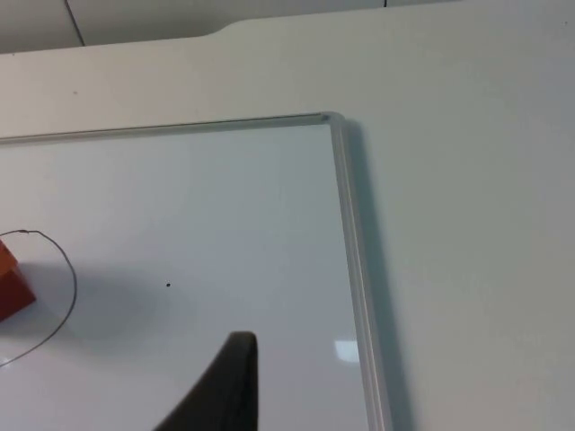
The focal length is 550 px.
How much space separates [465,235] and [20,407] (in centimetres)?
37.3

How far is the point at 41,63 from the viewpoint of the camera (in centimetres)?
69.8

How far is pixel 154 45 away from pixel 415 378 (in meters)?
0.532

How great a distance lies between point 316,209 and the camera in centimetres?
49.7

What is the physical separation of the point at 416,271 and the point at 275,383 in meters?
0.149

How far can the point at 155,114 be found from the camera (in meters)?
0.612

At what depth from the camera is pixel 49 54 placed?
27.98 inches

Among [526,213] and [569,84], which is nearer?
[526,213]

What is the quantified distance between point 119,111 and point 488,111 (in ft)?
1.309

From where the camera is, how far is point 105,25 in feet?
2.401

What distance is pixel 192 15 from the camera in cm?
72.3

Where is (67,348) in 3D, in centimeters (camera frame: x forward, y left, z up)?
(42.5, 16.8, -9.1)

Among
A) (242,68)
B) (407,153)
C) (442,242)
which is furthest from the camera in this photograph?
(242,68)

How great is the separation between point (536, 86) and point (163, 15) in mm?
465

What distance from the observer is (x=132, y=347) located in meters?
0.421

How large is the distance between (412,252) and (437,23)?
36.6 centimetres

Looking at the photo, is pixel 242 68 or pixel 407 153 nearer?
pixel 407 153

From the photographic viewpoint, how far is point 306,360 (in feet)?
1.319

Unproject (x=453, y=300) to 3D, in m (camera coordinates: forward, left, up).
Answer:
(0.430, -0.130, -0.054)

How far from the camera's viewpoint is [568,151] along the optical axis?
0.526 meters

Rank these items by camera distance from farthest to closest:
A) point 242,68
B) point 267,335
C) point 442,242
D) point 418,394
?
1. point 242,68
2. point 442,242
3. point 267,335
4. point 418,394

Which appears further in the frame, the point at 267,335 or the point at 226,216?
the point at 226,216

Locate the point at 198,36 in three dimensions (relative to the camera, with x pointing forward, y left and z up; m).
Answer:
(0.747, 0.120, 0.265)
